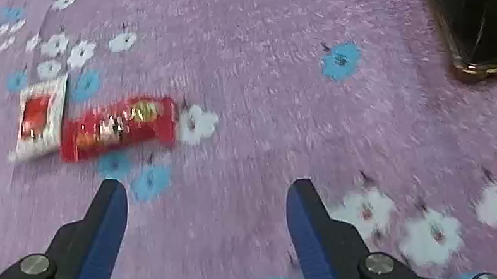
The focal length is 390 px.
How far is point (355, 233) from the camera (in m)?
0.09
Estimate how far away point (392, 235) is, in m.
0.14
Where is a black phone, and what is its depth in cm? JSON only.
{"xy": [495, 26], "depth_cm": 16.6}
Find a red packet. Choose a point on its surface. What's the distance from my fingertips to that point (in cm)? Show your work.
Where the fingertips would meet: at (210, 194), depth ≈ 12.9 cm
Red packet: at (137, 119), depth ≈ 20.2 cm
Ahead = object depth - fingertip depth = 20.2 - 12.9 = 7.3 cm
Right of the fingertips ≈ -3.8 cm
Down from the fingertips ≈ -1.9 cm
Straight-line distance = √(ahead² + right² + down²) = √(7.3² + (-3.8)² + (-1.9)²) = 8.4 cm
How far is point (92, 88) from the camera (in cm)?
25.0
